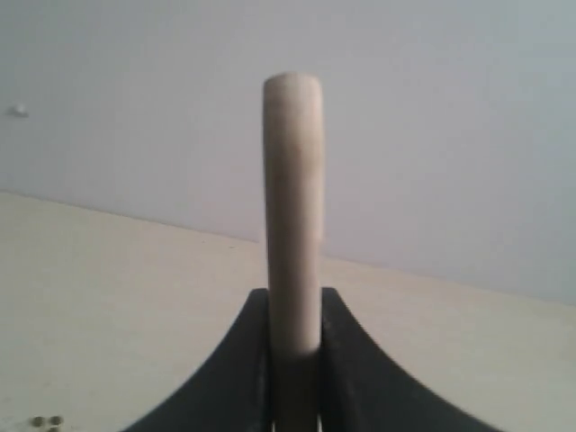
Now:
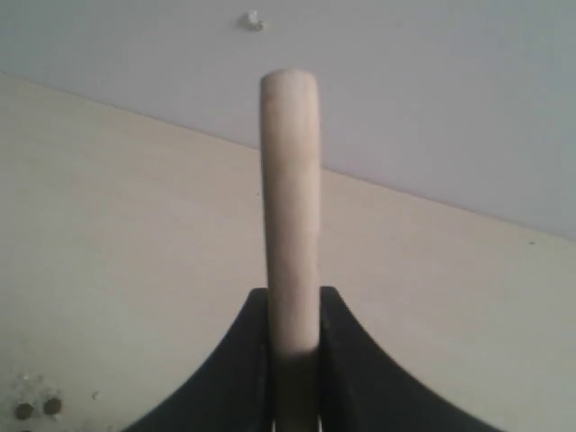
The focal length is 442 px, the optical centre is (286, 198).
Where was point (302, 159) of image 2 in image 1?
moved
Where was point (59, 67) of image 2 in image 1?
out of view
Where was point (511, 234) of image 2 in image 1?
[221, 261]
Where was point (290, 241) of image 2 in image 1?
moved
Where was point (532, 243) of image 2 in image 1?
[232, 265]
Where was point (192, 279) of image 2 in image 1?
out of view
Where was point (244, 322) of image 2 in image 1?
on the gripper
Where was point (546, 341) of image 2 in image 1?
[217, 322]
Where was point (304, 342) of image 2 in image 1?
moved
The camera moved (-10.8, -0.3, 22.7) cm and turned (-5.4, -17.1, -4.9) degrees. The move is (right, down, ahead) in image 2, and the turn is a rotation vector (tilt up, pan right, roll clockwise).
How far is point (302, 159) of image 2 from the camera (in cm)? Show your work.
In image 1: it moved, so can't triangulate
Estimated depth ≈ 7.6 cm
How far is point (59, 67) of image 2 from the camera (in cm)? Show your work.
In image 1: out of view, so can't triangulate
Estimated depth ≈ 51.3 cm
